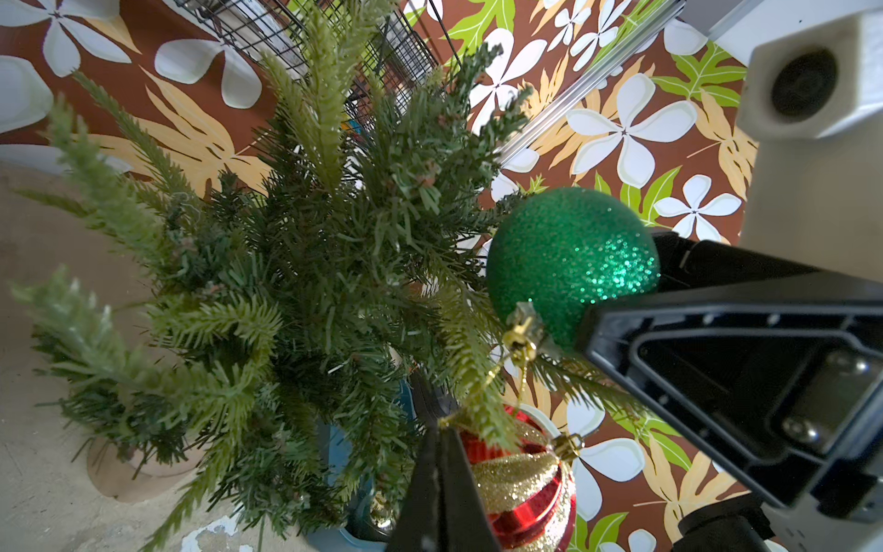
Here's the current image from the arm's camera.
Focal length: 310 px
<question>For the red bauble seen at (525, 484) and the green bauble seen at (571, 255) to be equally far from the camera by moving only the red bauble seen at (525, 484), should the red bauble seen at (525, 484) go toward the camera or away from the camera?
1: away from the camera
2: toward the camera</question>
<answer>2</answer>
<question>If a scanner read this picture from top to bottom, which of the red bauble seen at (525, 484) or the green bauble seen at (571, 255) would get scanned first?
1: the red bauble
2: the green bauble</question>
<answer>2</answer>
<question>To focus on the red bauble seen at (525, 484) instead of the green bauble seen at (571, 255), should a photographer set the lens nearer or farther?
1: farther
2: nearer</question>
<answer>1</answer>
